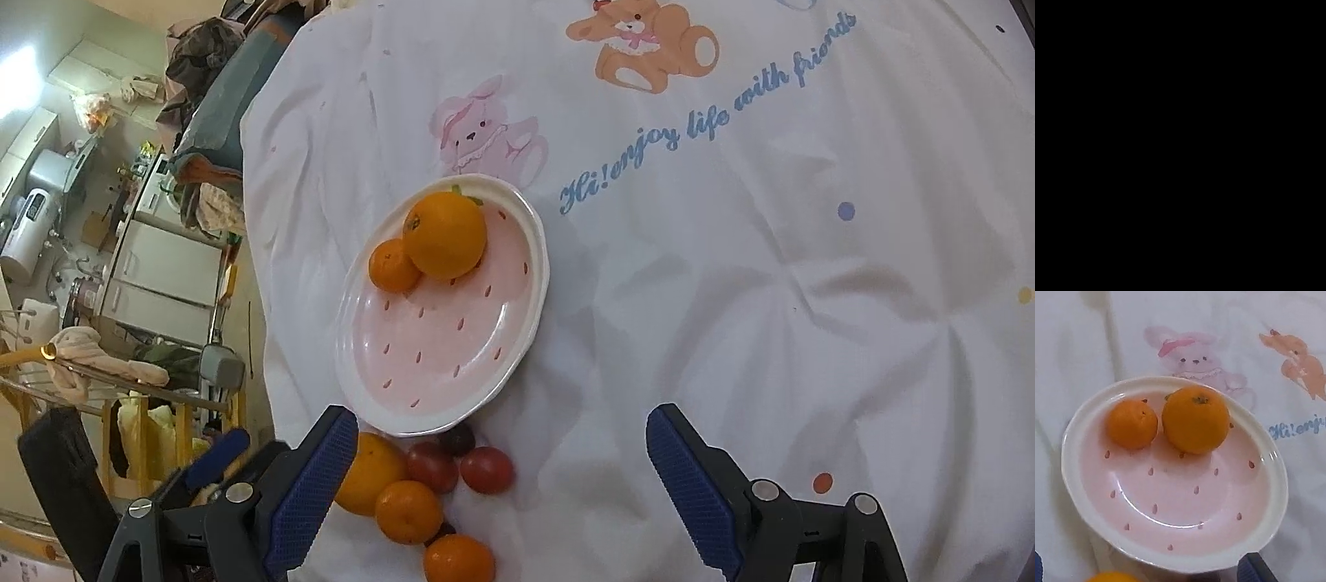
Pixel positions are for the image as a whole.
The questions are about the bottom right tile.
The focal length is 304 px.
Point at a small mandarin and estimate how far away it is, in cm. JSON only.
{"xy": [1132, 423], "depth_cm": 25.5}
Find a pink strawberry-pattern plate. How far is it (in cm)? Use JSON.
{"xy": [1186, 524], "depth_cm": 24.5}
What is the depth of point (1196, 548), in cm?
22.6
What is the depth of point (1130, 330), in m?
0.346
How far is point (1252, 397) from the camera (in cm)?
32.0
